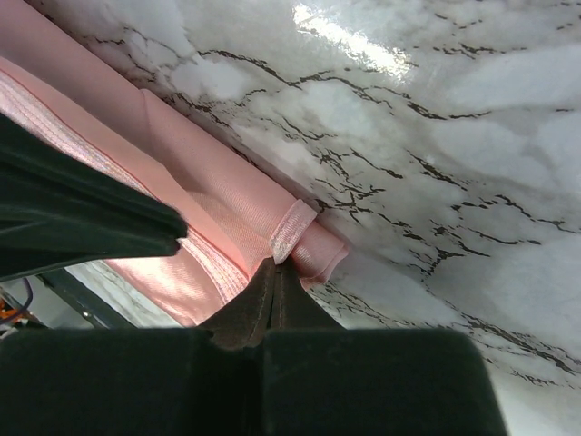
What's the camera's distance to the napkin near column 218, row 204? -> 13.3 cm.
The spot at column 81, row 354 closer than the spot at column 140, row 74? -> Yes.
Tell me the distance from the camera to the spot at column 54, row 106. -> 15.1 cm.
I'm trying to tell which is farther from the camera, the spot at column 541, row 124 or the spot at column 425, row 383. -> The spot at column 541, row 124.
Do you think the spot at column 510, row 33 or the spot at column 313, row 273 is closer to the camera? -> The spot at column 510, row 33.
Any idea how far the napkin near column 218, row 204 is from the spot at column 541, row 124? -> 10.0 cm.
